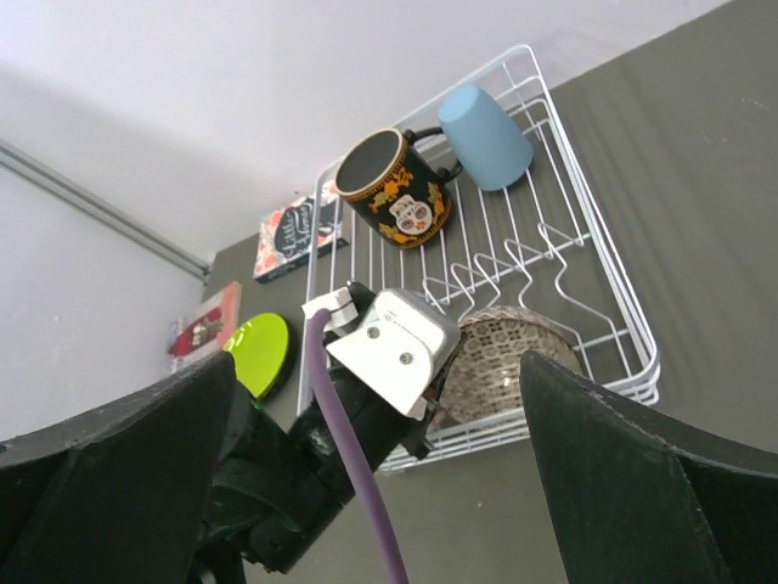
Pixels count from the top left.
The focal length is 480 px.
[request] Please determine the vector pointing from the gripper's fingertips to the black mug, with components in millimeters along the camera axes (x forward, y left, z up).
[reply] (372, 1, 148)
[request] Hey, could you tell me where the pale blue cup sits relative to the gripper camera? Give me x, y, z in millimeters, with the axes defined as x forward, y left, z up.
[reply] (508, -106, 166)
